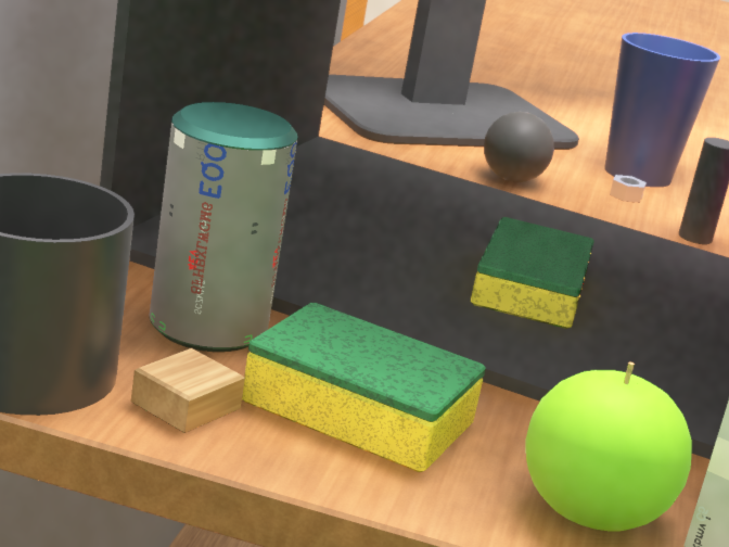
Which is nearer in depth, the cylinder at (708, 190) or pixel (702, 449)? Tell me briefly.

Pixel (702, 449) is the nearer one.

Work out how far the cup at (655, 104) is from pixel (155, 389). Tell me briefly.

That's roughly 23.7 in.

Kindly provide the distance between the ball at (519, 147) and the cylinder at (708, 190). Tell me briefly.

Roughly 5.9 in.

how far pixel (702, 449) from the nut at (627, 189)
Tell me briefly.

~16.3 in

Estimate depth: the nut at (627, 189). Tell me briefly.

It's roughly 42.8 in from the lens.

